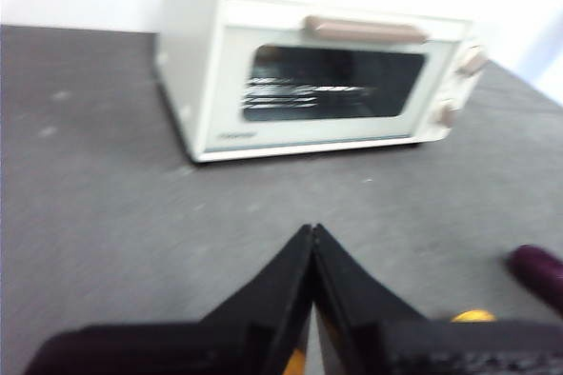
Looking at the gripper, is the eggplant near (549, 277) off to its left or its right?
A) left
B) right
=> B) right
does the handle near (327, 28) fall within 20 cm of gripper tips
A) No
B) Yes
=> A) No
The eggplant near (549, 277): how far in front of the fingers, along the direction the hand points?
A) 6 cm
B) 27 cm
C) 12 cm
=> B) 27 cm
To aim straight at the eggplant near (549, 277), how far up or down in the gripper's frame should the gripper travel?
A) up 21 cm
B) down 21 cm
=> B) down 21 cm
